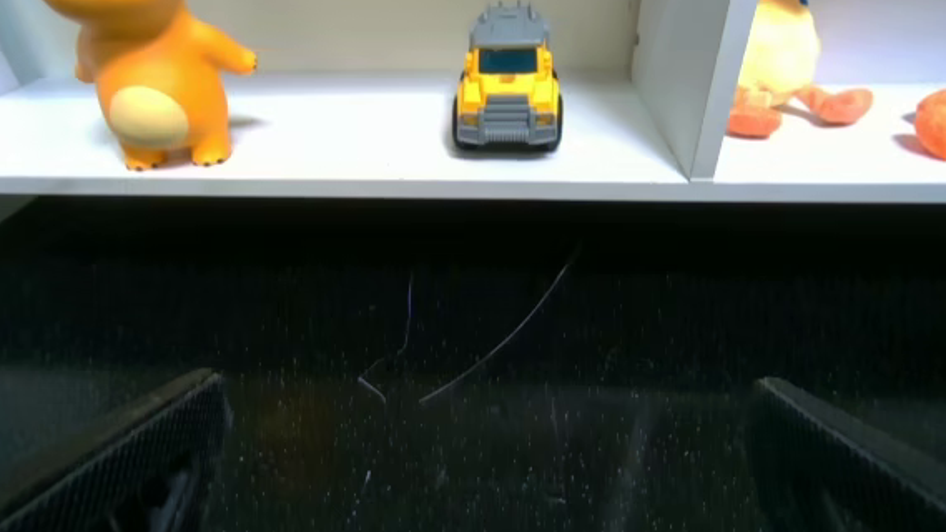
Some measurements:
**Question:** how wide the yellow toy truck is?
[1] 5.4 centimetres
[2] 9.9 centimetres
**Answer:** 1

**Question:** distance camera the duck plush at (775, 78)
[1] 15.6 centimetres
[2] 33.6 centimetres
**Answer:** 2

